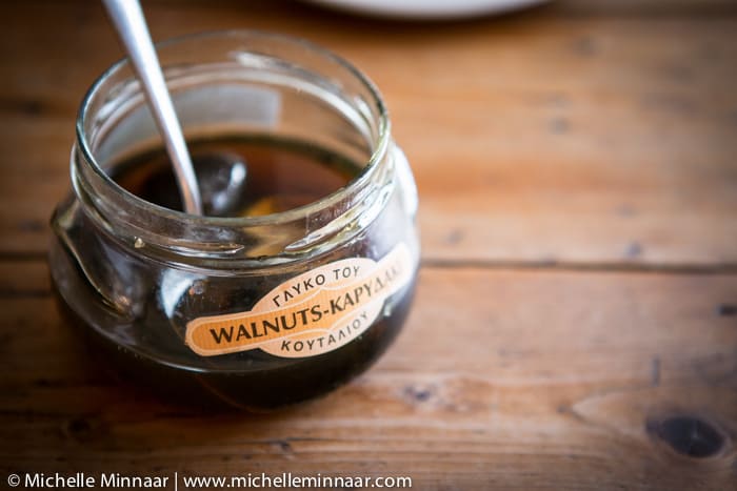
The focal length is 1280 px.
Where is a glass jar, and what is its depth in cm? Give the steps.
Position in the image: (239, 267)
Endpoints: (201, 403), (280, 37)
Apparent size = √((280 − 201)² + (403 − 37)²) = 374 px
Physical size ≈ 8.3 cm
Distance from the camera = focal length × physical size / apparent size = 1280 × 8.3 / 374 = 28.4 cm
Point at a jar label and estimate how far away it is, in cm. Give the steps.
Position in the image: (309, 309)
Endpoints: (193, 349), (412, 271)
Apparent size = √((412 − 193)² + (349 − 271)²) = 232 px
Physical size ≈ 5.1 cm
Distance from the camera = focal length × physical size / apparent size = 1280 × 5.1 / 232 = 28.1 cm
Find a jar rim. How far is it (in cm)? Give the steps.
Position in the image: (242, 221)
Endpoints: (76, 145), (390, 130)
Apparent size = √((390 − 76)² + (145 − 130)²) = 314 px
Physical size ≈ 6.8 cm
Distance from the camera = focal length × physical size / apparent size = 1280 × 6.8 / 314 = 27.7 cm
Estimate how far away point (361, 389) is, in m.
0.317
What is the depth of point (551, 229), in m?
0.362
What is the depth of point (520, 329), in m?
0.335
